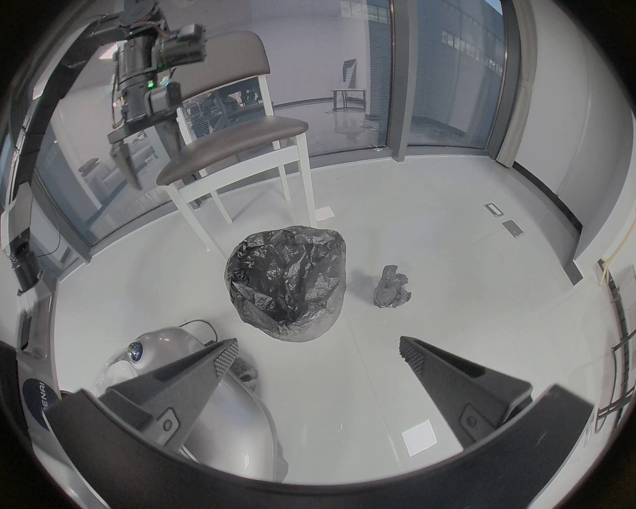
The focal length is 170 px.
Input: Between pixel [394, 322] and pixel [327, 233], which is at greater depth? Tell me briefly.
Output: Of the pair pixel [394, 322] and pixel [327, 233], the one farther out is pixel [394, 322].
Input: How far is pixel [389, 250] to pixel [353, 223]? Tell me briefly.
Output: Measured in 3D, the distance from pixel [389, 250] to pixel [353, 223] is 20.1 centimeters.
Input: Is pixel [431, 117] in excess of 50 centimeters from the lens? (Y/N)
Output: Y
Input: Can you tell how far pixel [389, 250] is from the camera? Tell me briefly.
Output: Pixel [389, 250] sits 64.3 centimeters from the camera.
